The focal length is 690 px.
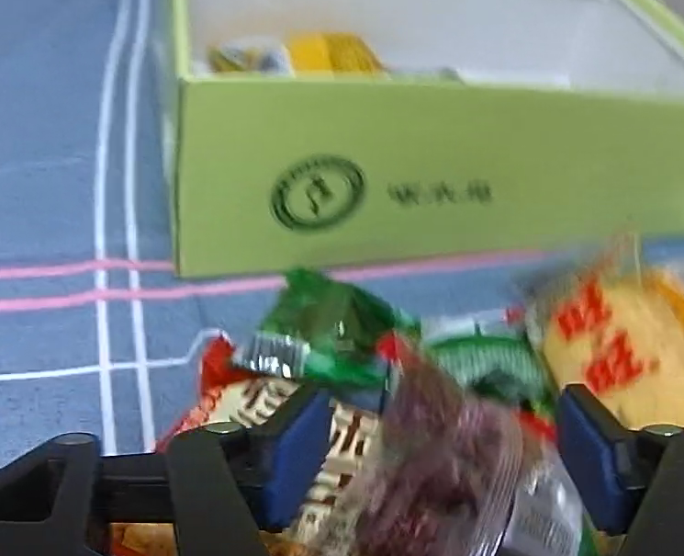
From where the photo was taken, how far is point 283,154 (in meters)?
0.233

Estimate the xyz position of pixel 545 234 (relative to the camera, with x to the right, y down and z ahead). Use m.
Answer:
(0.094, -0.020, 0.308)

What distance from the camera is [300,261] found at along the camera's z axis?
276 mm

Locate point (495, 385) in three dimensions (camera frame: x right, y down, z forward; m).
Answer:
(0.051, 0.036, 0.224)

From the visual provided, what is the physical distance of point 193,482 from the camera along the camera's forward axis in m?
0.087

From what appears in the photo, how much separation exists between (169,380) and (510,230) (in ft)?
0.527

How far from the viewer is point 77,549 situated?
7.2 cm

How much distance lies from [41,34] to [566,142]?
30.0 cm

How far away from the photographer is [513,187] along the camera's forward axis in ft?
0.909

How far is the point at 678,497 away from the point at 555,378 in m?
0.143

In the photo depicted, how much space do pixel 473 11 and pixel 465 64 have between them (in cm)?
3.8

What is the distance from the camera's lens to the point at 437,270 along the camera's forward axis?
297 mm

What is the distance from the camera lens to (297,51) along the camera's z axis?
31.8 centimetres

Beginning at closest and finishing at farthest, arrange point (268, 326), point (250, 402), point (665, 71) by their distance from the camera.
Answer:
point (250, 402) → point (268, 326) → point (665, 71)

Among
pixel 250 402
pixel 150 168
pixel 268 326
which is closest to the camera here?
pixel 250 402

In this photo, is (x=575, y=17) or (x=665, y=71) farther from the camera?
(x=575, y=17)

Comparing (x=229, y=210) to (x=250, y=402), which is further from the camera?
(x=229, y=210)

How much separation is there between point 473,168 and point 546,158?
0.033 m

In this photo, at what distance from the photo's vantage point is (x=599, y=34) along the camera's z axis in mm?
404

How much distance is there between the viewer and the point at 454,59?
1.338 feet

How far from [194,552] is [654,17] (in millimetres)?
398

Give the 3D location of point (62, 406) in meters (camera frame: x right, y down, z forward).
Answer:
(-0.096, 0.044, 0.218)

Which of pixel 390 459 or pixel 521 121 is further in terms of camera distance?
pixel 521 121
